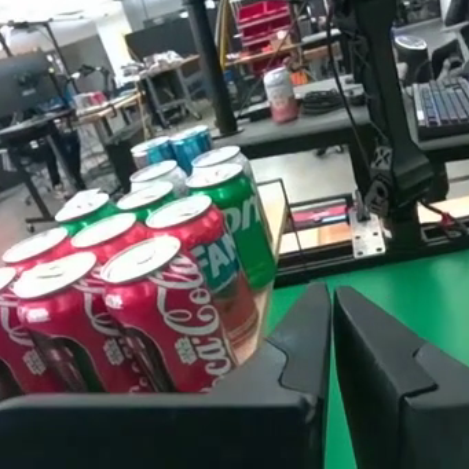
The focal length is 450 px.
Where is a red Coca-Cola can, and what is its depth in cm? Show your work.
Pixel: (158, 297)
Opposite edges: (128, 342), (211, 294)
Apparent size = sqrt((211 - 128)^2 + (342 - 294)^2) = 96 px
Physical size ≈ 6.0 cm
Depth = focal length * physical size / apparent size = 450 * 6.0 / 96 = 28.1 cm
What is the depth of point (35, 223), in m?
4.047
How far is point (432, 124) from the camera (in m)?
0.950
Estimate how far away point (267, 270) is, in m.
0.442
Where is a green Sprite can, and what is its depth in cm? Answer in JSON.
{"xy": [223, 182], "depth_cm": 39.6}
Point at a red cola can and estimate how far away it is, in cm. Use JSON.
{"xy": [61, 308], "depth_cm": 28.4}
